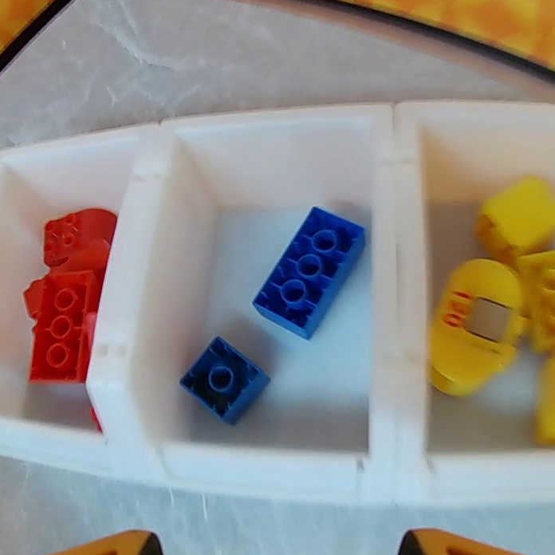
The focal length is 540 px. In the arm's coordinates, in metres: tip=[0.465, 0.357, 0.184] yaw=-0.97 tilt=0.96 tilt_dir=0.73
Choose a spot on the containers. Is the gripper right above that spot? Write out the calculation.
Containers: at (393, 186)
Where the gripper would land: (338, 528)
Error right in the picture ≈ 0.036 m
Error up in the picture ≈ 0.141 m
Picture right, in the arm's axes = (cos(yaw), sin(yaw)) = (cos(-0.97), sin(-0.97)) = (0.565, -0.825)
Picture up, in the arm's axes = (-sin(yaw), cos(yaw)) = (0.825, 0.565)
Move = error right × picture right + error up × picture up = 0.036 × (0.565, -0.825) + 0.141 × (0.825, 0.565) = (0.137, 0.050) m
Goal = tip + move = (0.465, 0.357) + (0.137, 0.050) = (0.602, 0.407) m
Distance to move = √(0.137² + 0.050²) = 0.146 m
Lined up (within 0.02 m)? 0.146 ≥ 0.02, so no
